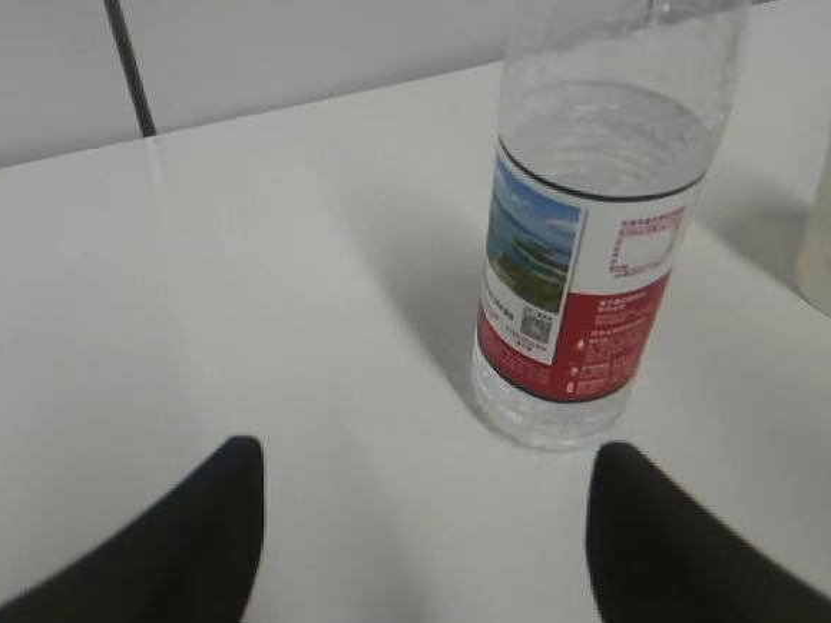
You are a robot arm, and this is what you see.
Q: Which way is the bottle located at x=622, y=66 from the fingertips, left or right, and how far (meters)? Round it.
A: 0.05 right
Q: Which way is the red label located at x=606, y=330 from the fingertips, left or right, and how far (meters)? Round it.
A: 0.05 right
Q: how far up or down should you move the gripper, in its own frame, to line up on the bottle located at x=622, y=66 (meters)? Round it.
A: 0.06 up
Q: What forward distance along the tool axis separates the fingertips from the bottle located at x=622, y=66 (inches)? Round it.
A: 3
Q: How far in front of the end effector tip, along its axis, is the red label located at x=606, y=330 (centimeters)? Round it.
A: 9
